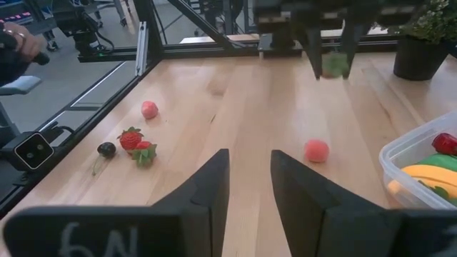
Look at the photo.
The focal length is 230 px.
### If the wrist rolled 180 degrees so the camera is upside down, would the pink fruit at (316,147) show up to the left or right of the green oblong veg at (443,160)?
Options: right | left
right

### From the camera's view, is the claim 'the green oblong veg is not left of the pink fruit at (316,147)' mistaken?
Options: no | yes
no

